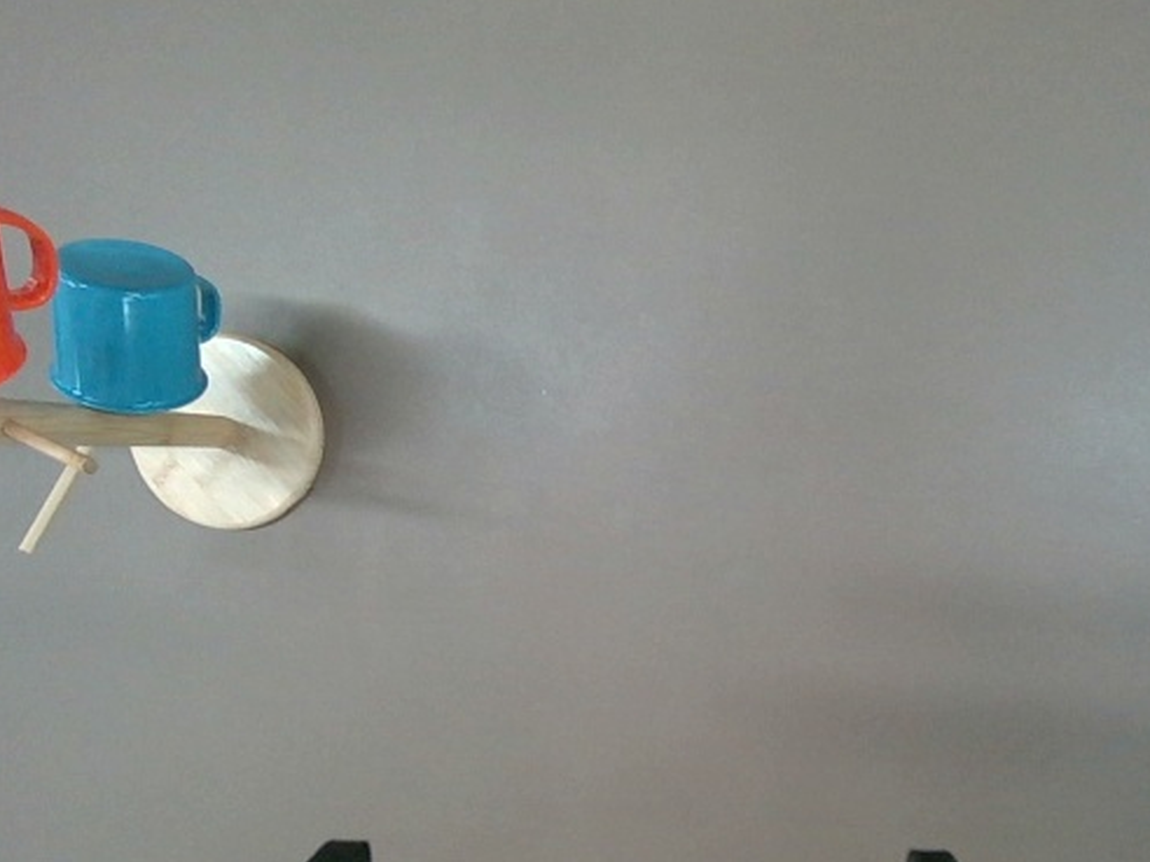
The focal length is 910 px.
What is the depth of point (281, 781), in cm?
64.1
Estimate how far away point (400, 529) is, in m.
0.618
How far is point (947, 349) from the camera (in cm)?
59.4
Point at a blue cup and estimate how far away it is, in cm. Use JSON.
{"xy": [136, 314], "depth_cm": 45.7}
